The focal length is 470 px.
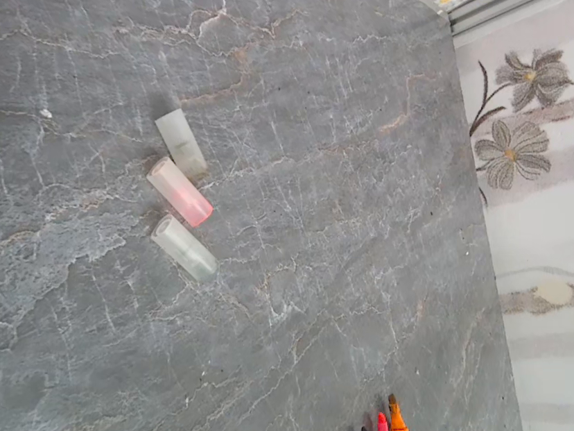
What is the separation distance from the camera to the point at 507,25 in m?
0.71

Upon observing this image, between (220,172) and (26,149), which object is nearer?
(26,149)

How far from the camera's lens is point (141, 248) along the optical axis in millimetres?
233

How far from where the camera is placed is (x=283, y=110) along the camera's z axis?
1.121 feet

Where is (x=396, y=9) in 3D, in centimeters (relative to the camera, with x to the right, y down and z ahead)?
(12.5, -21.9, 53.5)

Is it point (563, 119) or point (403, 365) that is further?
point (563, 119)

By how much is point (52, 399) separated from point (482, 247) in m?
0.56

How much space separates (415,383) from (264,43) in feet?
1.00

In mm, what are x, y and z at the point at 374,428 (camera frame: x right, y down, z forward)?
(68, 156, 360)

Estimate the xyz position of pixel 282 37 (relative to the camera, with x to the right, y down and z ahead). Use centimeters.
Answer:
(-0.3, -12.5, 35.5)

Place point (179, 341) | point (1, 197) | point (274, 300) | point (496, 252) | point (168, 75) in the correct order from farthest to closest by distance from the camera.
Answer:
point (496, 252) > point (274, 300) > point (168, 75) > point (179, 341) > point (1, 197)

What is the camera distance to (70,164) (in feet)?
0.70

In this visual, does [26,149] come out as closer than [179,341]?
Yes

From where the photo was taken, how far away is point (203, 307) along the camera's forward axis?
0.26 metres

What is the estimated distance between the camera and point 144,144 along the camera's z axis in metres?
0.24

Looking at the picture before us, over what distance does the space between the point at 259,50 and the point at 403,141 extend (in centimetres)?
21.5

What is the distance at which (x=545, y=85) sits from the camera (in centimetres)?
67.9

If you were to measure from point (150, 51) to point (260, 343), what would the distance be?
170 mm

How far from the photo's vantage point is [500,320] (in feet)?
2.07

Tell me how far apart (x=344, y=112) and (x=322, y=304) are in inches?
6.41

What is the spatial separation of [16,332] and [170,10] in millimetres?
184

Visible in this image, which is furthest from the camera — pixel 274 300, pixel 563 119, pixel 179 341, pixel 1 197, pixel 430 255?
pixel 563 119

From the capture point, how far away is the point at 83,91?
22.3 cm
